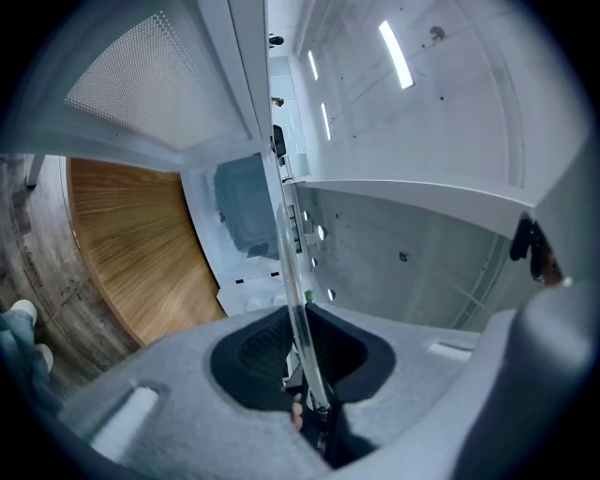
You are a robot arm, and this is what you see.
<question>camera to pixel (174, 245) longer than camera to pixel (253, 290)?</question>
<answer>no</answer>
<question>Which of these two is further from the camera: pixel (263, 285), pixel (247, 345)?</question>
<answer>pixel (263, 285)</answer>
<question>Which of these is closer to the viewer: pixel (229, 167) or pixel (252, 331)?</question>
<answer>pixel (252, 331)</answer>
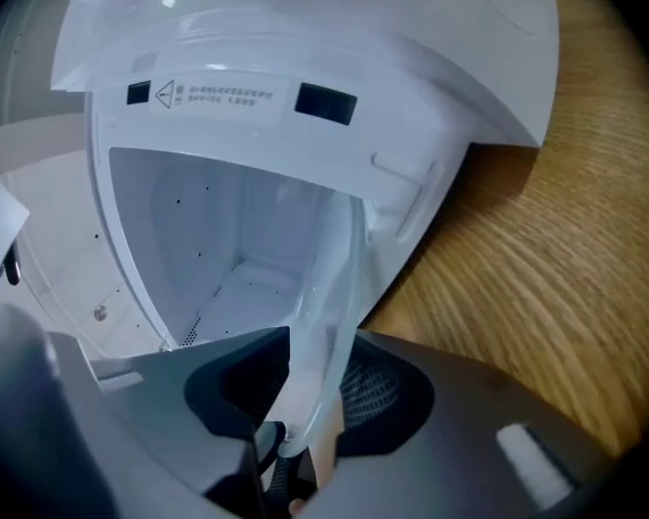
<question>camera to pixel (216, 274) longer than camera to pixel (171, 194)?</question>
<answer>yes</answer>
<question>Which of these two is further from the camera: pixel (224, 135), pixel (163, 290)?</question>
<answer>pixel (163, 290)</answer>
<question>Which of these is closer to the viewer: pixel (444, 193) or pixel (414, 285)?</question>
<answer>pixel (444, 193)</answer>
